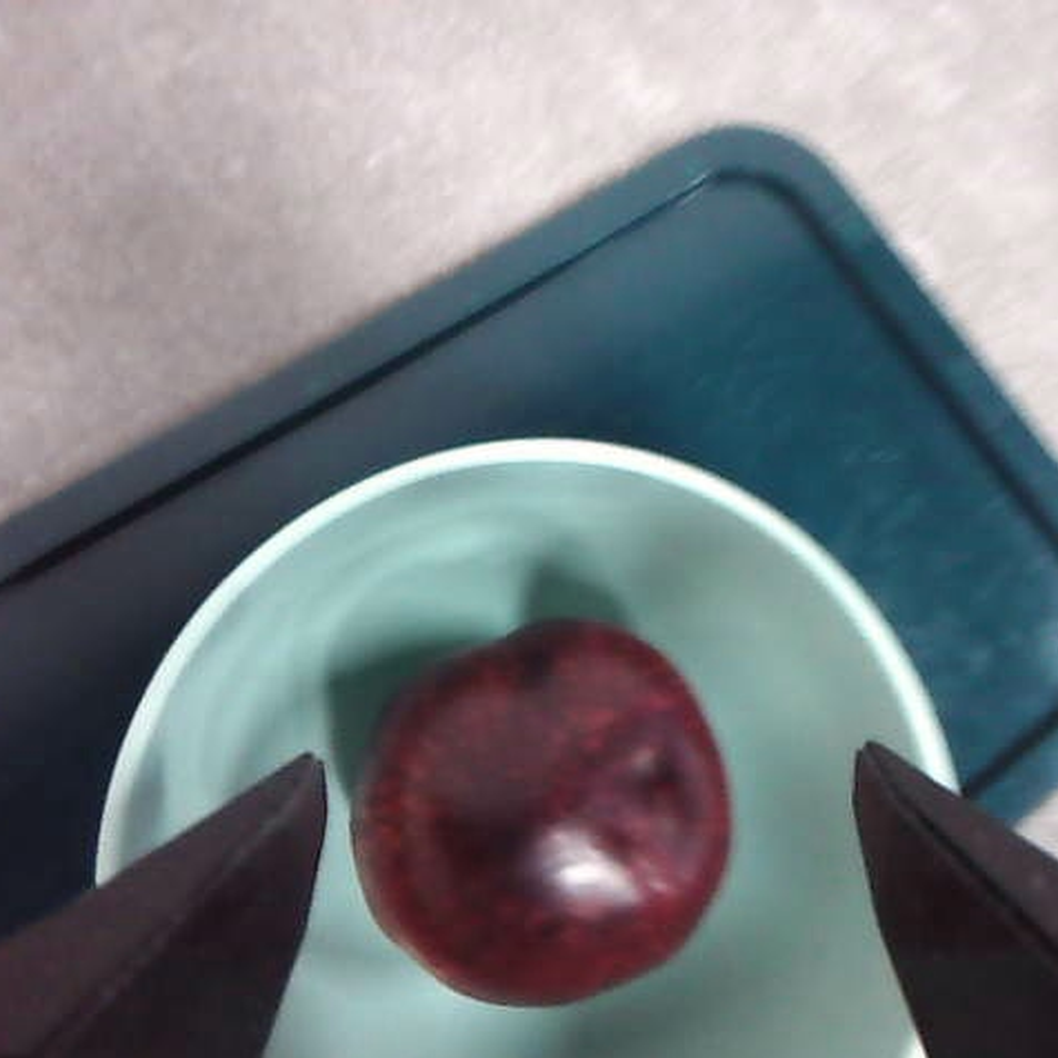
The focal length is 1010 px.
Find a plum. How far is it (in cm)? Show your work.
Location: (541, 810)
Opposite edges: (368, 897), (715, 743)
Apparent size = √((715 - 368)² + (897 - 743)²) = 380 px
True size ≈ 6.0 cm
Distance = focal length × true size / apparent size = 1010 × 6.0 / 380 = 15.9 cm
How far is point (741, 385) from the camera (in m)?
0.230
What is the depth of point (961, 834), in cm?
9.7
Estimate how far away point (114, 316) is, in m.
0.211
